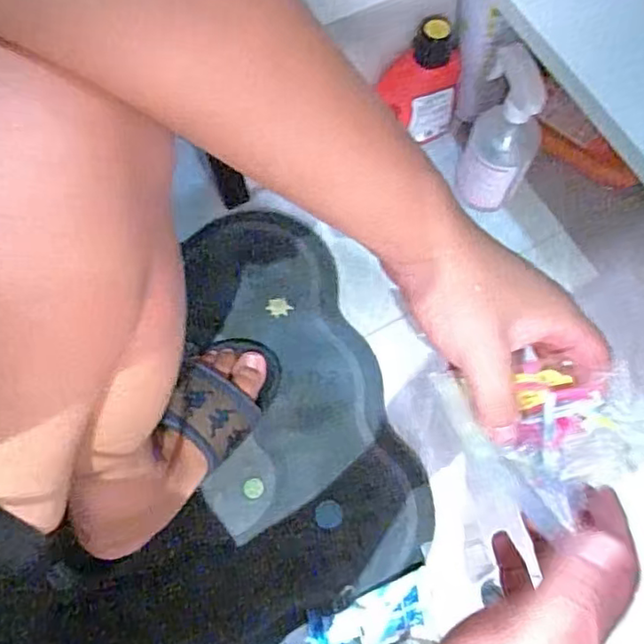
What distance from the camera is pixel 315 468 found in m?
0.665

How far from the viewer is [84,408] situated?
1.022 feet

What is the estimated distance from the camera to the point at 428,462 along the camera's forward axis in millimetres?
655

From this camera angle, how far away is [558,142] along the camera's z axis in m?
0.731

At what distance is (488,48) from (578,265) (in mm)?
305

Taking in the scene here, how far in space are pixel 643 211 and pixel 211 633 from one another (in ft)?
2.300

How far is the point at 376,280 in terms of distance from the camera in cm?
74.6

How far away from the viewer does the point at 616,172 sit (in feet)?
2.396

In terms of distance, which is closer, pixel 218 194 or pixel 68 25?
pixel 68 25

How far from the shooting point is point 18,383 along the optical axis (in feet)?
0.903

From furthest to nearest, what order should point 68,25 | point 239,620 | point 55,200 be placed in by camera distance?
1. point 239,620
2. point 55,200
3. point 68,25

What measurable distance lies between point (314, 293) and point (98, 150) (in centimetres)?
49.5

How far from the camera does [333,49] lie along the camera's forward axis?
268 mm

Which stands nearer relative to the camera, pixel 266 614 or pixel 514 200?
pixel 266 614

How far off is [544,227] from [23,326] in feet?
2.248

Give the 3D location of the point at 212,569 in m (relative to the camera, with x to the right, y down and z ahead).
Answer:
(-0.117, 0.263, 0.632)

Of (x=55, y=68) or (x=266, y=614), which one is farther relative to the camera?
(x=266, y=614)

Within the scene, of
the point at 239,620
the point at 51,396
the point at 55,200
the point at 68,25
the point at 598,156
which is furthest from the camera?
the point at 598,156

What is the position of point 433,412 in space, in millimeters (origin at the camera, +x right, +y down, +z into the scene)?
(126, 102, 671)

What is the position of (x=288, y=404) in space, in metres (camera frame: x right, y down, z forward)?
(-0.039, 0.097, 0.700)

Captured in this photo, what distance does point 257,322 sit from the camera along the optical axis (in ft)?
2.392

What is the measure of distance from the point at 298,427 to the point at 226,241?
0.257 meters

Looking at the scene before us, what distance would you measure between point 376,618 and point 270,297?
0.377m
